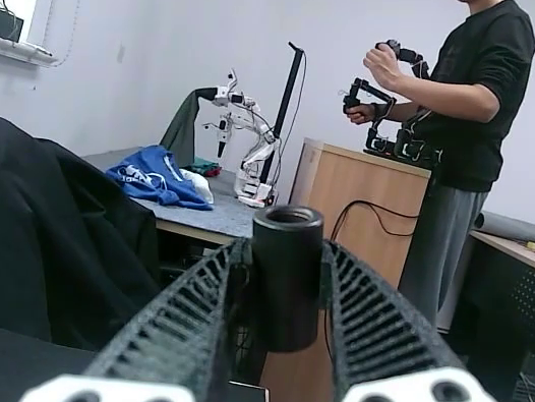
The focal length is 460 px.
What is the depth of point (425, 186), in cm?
148.3
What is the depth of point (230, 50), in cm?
216.7
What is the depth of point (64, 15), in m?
1.134
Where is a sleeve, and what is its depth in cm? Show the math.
Location: (508, 47)
Edges: (481, 43), (527, 71)
Size in the image = √((527 - 481)² + (71 - 43)²) = 54 px
Real size ≈ 14.7 cm
Distance = focal length · real size / size in the image = 460 · 14.7 / 54 = 125.2 cm
